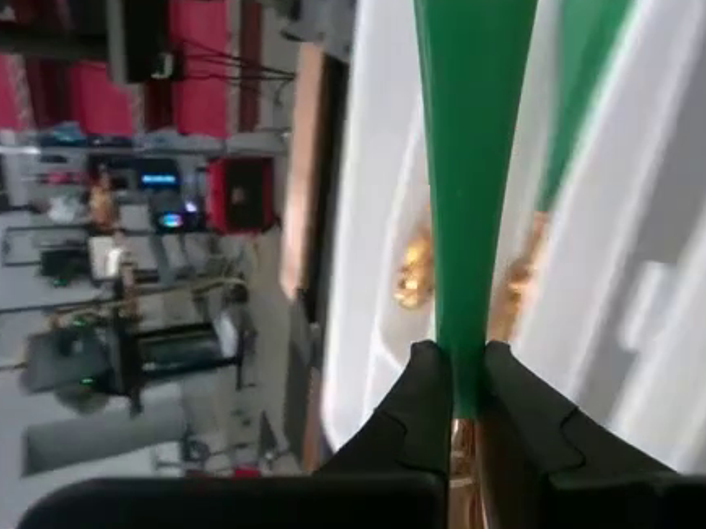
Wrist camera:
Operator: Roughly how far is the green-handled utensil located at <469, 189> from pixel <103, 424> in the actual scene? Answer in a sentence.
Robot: I'd say 4.99 m.
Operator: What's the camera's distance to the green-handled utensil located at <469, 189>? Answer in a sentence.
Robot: Its depth is about 0.09 m.
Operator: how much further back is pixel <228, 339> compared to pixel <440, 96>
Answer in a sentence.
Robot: Pixel <228, 339> sits 4.44 m further back.
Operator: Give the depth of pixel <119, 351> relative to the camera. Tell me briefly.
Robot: Roughly 4.12 m from the viewpoint.
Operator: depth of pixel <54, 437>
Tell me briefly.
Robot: 4.35 m, roughly.
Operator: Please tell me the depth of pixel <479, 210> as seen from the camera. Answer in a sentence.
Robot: Its depth is about 0.09 m.
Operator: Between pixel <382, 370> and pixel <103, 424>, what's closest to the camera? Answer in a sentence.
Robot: It looks like pixel <382, 370> is nearer.
